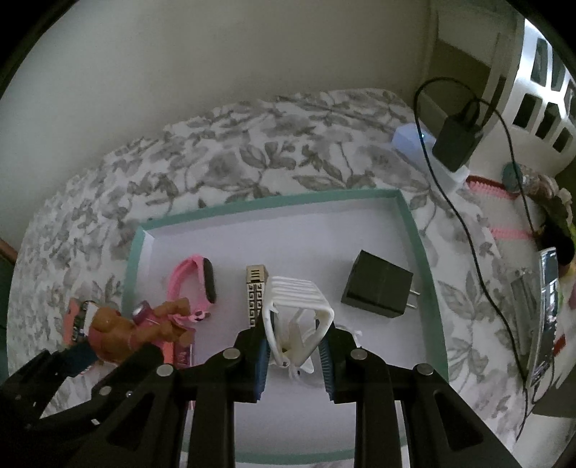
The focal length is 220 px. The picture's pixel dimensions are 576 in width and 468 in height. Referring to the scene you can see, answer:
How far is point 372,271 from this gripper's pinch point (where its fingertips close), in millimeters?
77

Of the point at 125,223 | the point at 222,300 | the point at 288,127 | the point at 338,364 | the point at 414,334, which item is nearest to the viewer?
the point at 338,364

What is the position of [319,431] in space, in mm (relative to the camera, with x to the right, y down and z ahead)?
(23, 151, 142)

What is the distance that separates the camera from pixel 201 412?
4.8 centimetres

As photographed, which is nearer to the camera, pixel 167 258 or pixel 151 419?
pixel 151 419

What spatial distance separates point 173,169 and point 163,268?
163mm

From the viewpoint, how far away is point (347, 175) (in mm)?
250

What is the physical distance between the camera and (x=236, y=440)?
0.465 feet

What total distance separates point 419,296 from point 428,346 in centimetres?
4.8

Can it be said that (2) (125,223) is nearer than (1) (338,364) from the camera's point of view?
No

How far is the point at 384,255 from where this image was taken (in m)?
0.201

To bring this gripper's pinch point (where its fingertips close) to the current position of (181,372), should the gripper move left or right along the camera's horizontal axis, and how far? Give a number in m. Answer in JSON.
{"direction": "left", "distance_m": 0.044}

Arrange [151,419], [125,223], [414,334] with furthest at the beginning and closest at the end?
[125,223] > [414,334] > [151,419]

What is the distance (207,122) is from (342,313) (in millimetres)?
384

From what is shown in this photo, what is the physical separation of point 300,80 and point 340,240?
1.248ft

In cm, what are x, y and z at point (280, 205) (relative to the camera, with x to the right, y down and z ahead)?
(-1.1, -4.8, 21.5)

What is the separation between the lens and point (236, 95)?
14.63 inches

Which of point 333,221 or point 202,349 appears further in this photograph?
point 333,221

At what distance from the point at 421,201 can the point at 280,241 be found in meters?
0.172

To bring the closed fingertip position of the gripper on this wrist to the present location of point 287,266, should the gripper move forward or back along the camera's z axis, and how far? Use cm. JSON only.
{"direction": "forward", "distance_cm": 7.7}

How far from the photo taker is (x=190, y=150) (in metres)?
0.303

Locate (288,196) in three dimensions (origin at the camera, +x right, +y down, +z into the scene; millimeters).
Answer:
(-3, -54, 207)

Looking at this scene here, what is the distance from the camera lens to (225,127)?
319mm

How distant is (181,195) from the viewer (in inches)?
10.02

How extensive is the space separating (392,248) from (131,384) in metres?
0.231

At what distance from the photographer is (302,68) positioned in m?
0.337

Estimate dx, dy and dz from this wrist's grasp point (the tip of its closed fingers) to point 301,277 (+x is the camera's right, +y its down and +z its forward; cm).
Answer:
(0.7, -1.5, 7.2)
